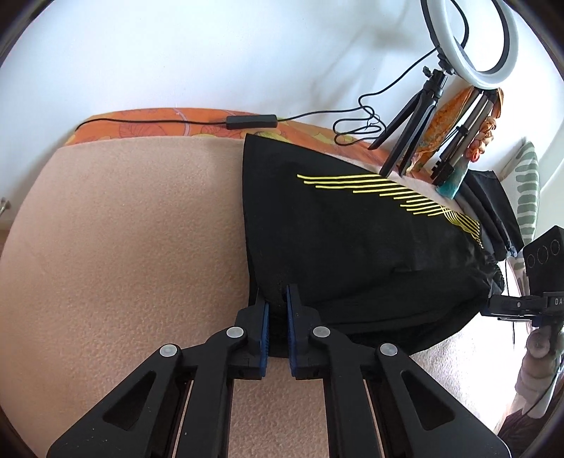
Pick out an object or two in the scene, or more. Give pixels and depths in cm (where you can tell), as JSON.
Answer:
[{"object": "dark folded garment", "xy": [494, 204]}, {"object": "striped pillow", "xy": [527, 197]}, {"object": "peach fleece blanket", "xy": [123, 246], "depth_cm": 12.6}, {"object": "tripod", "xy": [433, 89], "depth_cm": 20.0}]

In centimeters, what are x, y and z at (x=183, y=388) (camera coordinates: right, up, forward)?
(-3.4, -5.5, 5.7)

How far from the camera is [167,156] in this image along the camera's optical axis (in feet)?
0.625

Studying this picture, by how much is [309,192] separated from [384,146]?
32.1 centimetres

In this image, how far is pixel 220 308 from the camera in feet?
0.413

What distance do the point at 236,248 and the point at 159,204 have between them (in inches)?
2.90

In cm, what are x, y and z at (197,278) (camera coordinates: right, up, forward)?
(-5.2, -2.9, 13.3)

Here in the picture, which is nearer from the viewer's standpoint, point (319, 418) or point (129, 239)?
point (319, 418)

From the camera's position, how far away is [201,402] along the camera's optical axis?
0.043 meters

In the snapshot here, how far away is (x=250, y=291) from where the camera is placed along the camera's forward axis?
13.6 cm

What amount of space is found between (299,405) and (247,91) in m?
0.365

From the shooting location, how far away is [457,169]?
344 millimetres

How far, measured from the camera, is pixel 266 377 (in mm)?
107

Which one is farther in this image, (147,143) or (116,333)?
(147,143)

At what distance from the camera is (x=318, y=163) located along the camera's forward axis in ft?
0.762

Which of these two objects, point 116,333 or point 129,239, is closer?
point 116,333

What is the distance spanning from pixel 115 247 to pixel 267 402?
0.469 feet

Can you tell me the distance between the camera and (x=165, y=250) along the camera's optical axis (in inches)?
5.33
